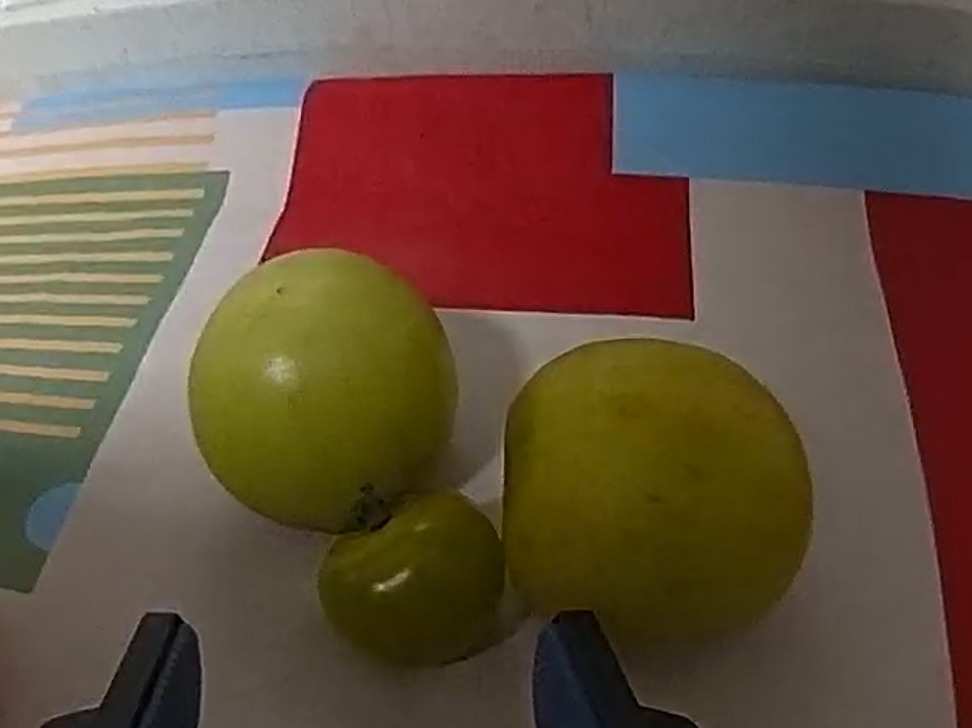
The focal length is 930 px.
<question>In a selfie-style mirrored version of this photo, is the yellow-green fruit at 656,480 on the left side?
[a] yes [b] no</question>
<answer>a</answer>
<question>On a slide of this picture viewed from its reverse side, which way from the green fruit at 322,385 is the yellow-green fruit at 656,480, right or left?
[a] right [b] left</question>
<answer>b</answer>
